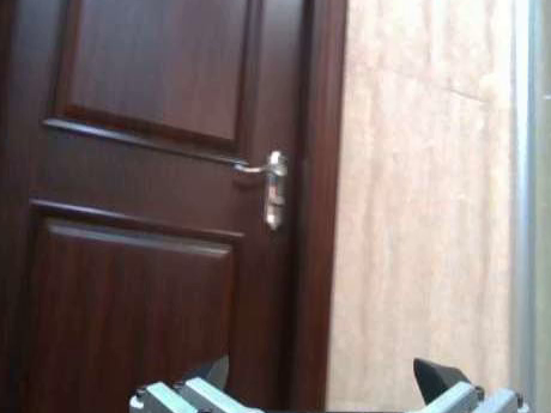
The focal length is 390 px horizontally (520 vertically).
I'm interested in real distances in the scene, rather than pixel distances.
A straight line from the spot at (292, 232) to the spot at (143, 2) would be 51.5cm long.
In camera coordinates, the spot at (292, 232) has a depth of 87.6cm.
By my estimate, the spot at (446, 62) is 94.5cm from the camera.
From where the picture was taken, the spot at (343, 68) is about 87.6cm away.
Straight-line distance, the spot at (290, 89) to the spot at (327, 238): 31.7cm.
